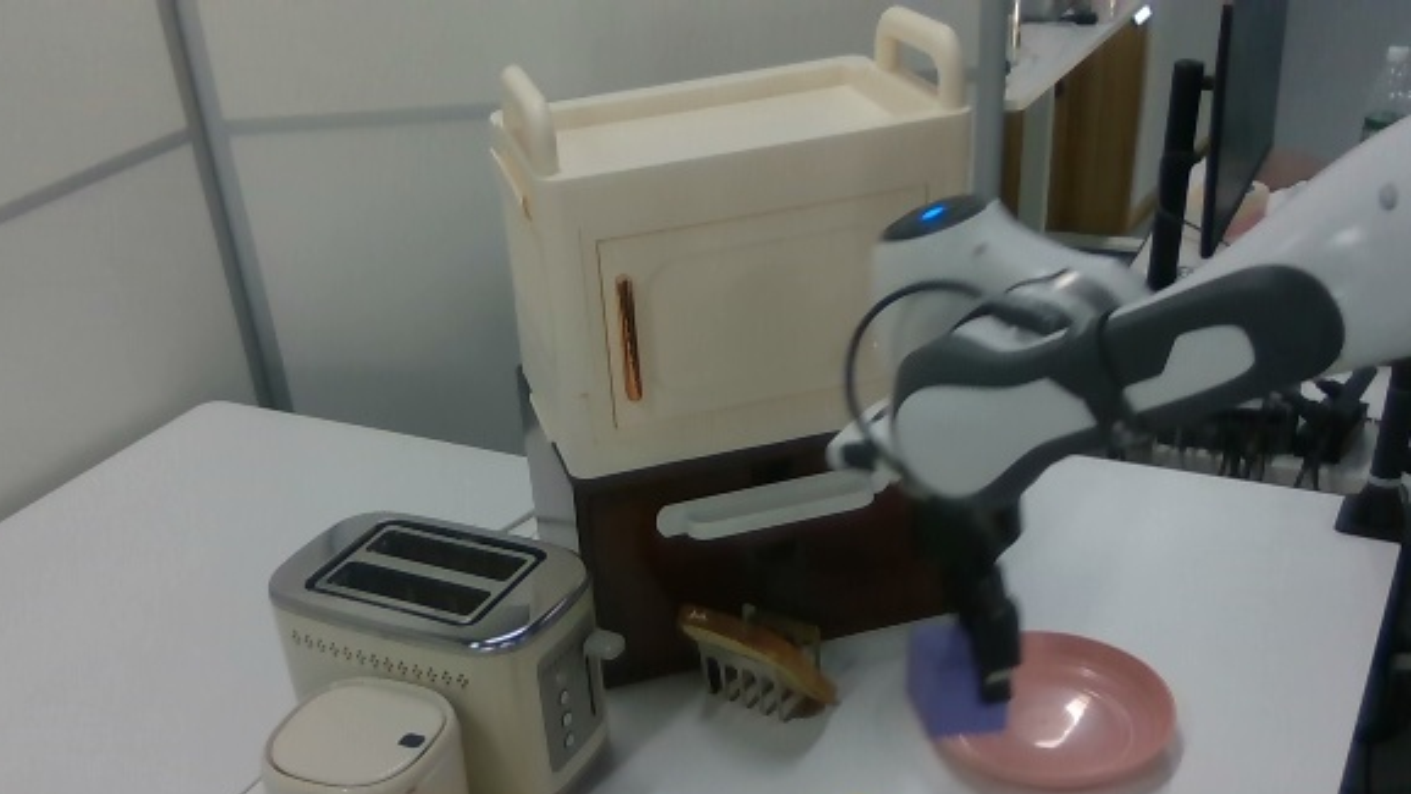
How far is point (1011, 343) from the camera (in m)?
0.807
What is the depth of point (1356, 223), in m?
0.665
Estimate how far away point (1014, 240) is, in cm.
88.1
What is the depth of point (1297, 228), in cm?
68.2
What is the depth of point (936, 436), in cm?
81.8
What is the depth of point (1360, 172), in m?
0.672
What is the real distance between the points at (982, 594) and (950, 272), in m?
0.235
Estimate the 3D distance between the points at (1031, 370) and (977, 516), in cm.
22.4
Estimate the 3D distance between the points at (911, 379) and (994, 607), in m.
0.227
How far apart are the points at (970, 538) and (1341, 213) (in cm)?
36.1
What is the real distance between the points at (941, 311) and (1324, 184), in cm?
25.0
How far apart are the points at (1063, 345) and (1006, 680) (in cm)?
35.3
